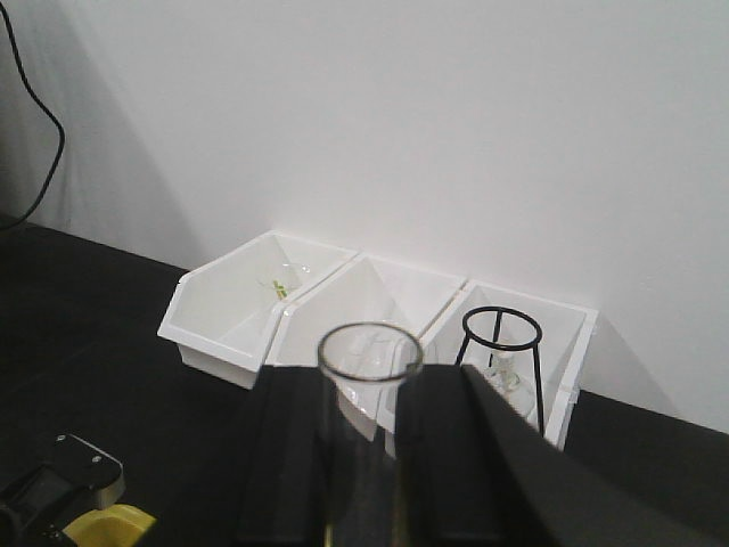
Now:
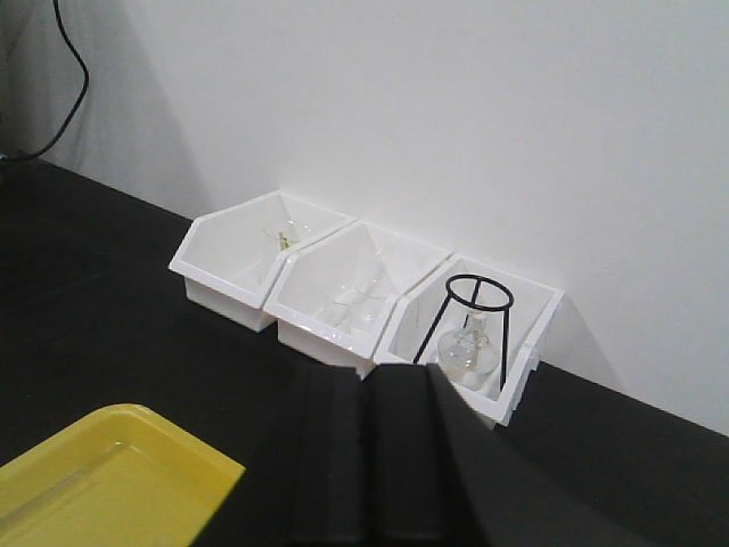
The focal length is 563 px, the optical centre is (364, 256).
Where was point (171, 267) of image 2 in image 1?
[160, 333]
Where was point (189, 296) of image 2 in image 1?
[185, 361]
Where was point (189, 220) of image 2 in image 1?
[181, 271]
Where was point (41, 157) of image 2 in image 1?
[28, 220]
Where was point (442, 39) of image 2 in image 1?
[426, 48]
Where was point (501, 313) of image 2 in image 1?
[529, 351]
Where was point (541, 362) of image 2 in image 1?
[582, 392]
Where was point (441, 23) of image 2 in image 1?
[423, 31]
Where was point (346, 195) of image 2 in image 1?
[344, 228]
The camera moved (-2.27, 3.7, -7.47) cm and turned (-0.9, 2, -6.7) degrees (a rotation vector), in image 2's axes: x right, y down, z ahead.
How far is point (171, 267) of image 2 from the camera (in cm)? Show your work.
Same point in image 1: (160, 333)
Lens distortion: small
With the camera's turn undone = (160, 333) rotated by (0.9, -2, 6.7) degrees = (131, 299)
Disparity in x = 131 - 171 = -40 px
Pixels from centre = 131 - 364 = -233 px
Depth = (focal length · move right - pixels from centre · move ahead) / disparity = (563 · (-2.27) - (-233) · (-7.47)) / (-40) = (-1278.01 - 1740.51) / (-40) = -3018.52 / (-40) = 75.5 cm
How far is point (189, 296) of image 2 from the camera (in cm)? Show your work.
Same point in image 1: (185, 361)
Lens distortion: small
With the camera's turn undone = (185, 361) rotated by (0.9, -2, 6.7) degrees = (153, 330)
Disparity in x = 153 - 189 = -36 px
Pixels from centre = 153 - 364 = -211 px
Depth = (focal length · move right - pixels from centre · move ahead) / disparity = (563 · (-2.27) - (-211) · (-7.47)) / (-36) = (-1278.01 - 1576.17) / (-36) = -2854.18 / (-36) = 79.3 cm
